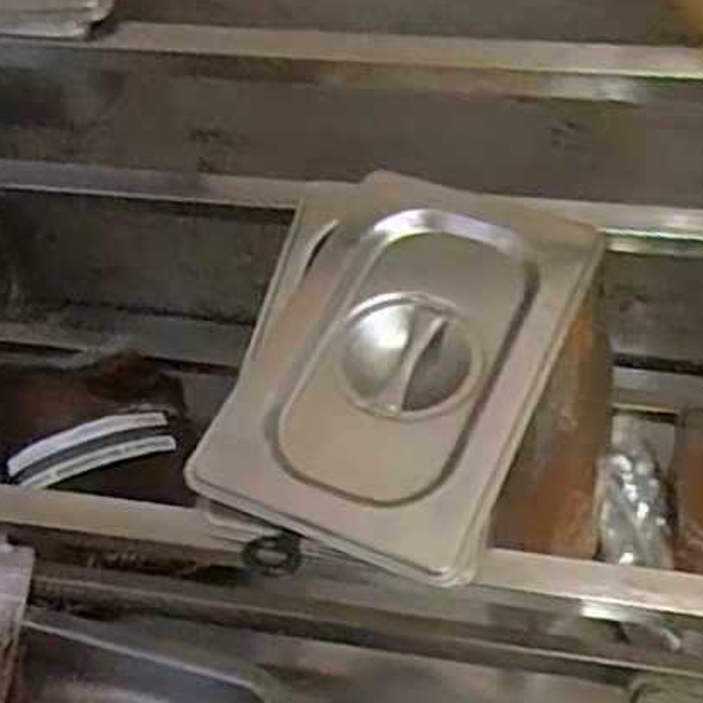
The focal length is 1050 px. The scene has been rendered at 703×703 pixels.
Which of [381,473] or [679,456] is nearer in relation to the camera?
[381,473]

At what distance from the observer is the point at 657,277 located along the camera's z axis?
2.378 ft

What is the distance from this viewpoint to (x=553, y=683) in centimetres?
67.7

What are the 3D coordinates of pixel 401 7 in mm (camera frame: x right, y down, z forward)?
(30, -205, 625)

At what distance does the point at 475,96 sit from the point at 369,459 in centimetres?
31.2

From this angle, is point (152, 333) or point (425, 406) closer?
point (425, 406)

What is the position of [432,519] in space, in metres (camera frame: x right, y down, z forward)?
(0.030, 0.061, 0.384)

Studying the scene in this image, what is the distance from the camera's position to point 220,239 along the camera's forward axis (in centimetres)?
76.6

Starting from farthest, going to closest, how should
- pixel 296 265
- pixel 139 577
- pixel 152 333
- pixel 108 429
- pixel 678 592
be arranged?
pixel 152 333 → pixel 108 429 → pixel 139 577 → pixel 296 265 → pixel 678 592

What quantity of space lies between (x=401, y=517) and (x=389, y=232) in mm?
132

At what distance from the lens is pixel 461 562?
0.375 meters

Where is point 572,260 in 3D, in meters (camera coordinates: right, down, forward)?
(0.093, -0.039, 0.445)

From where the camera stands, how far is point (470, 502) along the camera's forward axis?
38.4 cm

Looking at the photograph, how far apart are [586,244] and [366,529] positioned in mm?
157

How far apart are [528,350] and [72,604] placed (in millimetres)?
340

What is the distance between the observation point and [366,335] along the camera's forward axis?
0.436 metres

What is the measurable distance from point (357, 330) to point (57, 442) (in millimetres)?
308

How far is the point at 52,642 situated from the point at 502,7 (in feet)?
1.553

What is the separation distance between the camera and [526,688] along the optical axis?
687 millimetres

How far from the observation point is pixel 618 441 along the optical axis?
2.157 ft

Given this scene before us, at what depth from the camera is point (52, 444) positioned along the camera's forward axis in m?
0.668

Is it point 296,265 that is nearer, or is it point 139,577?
point 296,265

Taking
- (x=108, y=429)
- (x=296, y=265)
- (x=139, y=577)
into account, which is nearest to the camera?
(x=296, y=265)
